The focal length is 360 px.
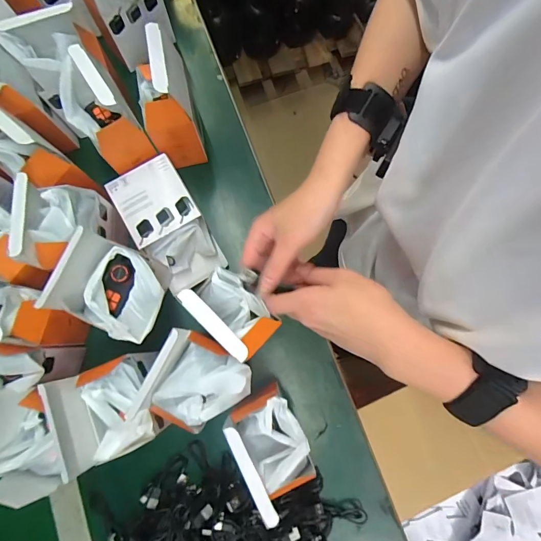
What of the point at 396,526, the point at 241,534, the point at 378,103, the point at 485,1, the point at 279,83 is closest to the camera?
the point at 485,1

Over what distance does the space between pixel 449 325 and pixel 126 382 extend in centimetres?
34.7

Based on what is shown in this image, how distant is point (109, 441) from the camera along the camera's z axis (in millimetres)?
358

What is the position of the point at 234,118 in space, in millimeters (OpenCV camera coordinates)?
(-60, -254, 598)

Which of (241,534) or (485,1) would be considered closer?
(485,1)

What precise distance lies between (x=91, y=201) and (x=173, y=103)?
0.541 feet

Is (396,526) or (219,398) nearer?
(219,398)

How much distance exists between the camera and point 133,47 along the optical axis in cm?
57.8

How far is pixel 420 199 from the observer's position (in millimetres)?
287

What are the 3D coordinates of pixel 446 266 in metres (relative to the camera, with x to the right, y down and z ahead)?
(0.131, -0.003, 0.266)

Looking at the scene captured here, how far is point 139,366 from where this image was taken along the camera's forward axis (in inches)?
17.00

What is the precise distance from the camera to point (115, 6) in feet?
1.659

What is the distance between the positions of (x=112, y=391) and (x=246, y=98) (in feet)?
4.243

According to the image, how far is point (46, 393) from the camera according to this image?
35.6 centimetres

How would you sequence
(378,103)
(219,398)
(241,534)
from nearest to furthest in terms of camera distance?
(378,103) < (219,398) < (241,534)

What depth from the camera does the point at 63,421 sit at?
35.9cm

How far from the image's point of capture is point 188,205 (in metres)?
0.505

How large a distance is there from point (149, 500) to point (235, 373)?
249 mm

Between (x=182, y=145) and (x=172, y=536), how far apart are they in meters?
0.512

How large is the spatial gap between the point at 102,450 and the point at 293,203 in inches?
12.01

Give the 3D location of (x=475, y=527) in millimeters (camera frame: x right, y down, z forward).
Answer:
(351, 440, 613)

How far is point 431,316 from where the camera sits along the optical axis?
0.976 feet

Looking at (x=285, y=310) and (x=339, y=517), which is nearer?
(x=285, y=310)
